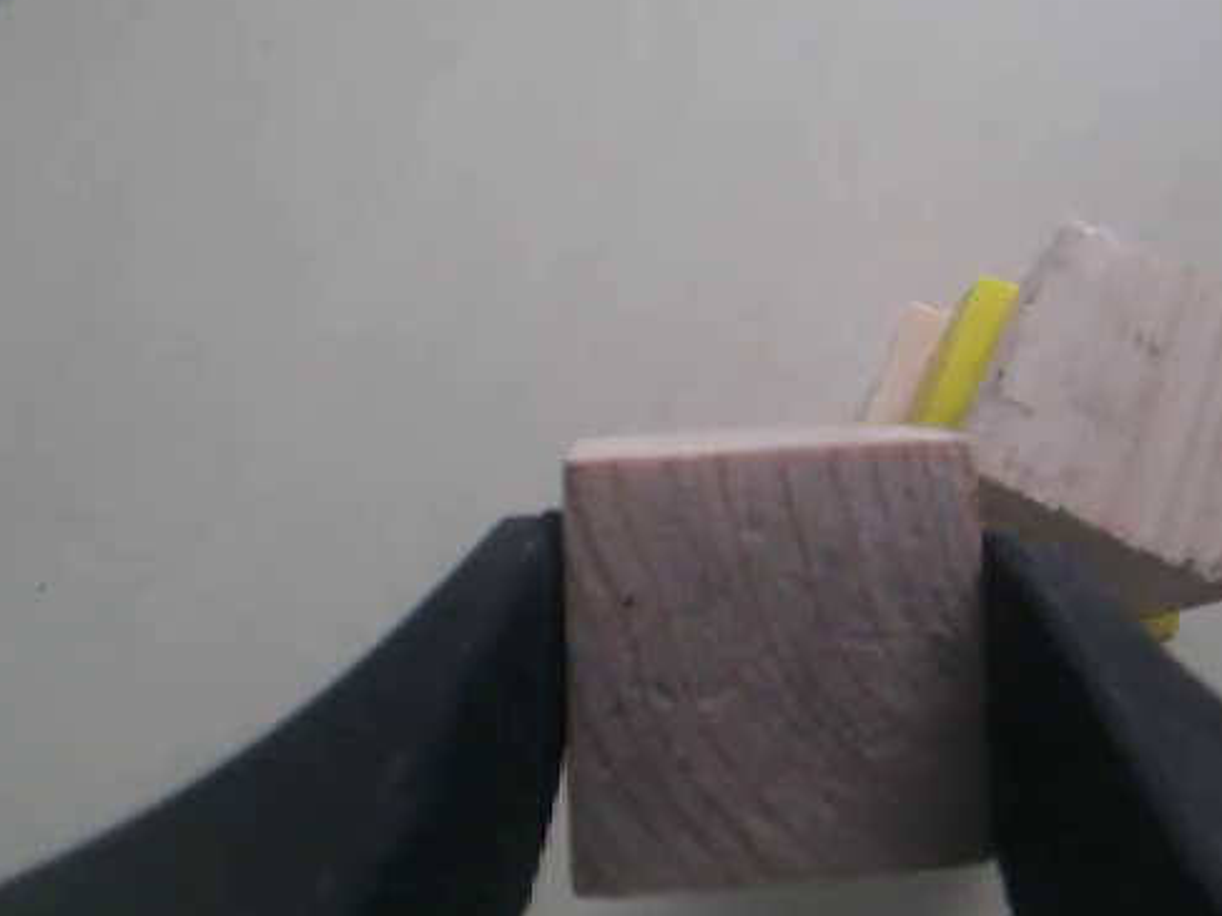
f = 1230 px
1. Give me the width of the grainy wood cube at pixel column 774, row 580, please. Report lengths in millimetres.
37
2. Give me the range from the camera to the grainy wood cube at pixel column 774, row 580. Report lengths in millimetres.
102
